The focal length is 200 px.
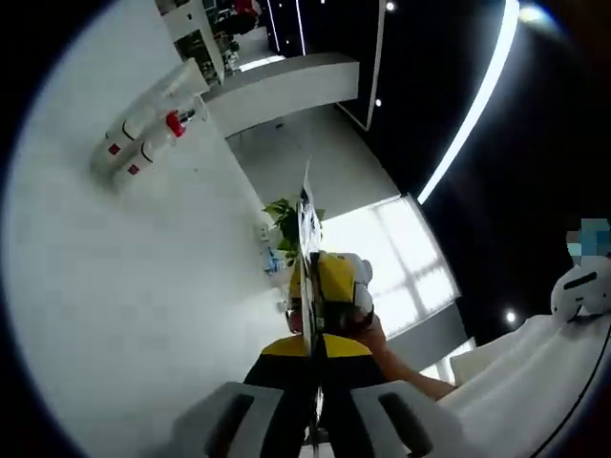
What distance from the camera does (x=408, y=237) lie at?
2.559 meters

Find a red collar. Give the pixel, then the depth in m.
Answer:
(176, 124), 0.185 m

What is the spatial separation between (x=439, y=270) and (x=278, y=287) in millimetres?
2377

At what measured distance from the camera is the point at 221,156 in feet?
2.627

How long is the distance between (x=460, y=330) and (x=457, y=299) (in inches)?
18.41

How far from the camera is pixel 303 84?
2.063 m

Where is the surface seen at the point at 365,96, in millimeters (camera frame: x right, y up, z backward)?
(805, 2309, -2524)

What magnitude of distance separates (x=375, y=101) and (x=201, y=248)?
2988 millimetres

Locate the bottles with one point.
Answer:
(143,129)

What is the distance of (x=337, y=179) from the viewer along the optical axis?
9.178 ft

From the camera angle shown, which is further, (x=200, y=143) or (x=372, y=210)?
(x=372, y=210)

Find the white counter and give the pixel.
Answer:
(125, 316)

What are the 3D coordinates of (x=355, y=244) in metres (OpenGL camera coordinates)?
(0.526, -0.035, -2.549)

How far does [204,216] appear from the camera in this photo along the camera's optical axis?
0.478 meters

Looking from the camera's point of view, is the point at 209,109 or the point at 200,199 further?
the point at 209,109

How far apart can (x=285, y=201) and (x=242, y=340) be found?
855mm

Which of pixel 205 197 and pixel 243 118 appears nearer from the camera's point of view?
pixel 205 197

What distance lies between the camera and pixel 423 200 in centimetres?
228.8

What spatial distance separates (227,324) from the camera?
38.6cm

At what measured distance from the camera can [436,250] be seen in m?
2.485

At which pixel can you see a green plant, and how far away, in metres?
[283, 220], 1.073 metres
